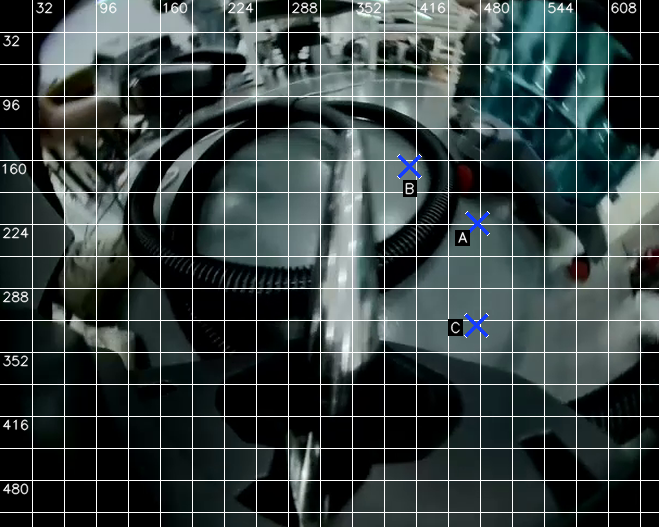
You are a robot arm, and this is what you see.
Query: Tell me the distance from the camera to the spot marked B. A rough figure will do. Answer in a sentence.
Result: By my estimate, the spot marked B is 216 millimetres from the camera.
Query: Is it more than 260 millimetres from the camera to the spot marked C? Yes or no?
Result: no
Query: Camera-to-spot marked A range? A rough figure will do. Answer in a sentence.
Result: The scene depth at the spot marked A is 171 millimetres.
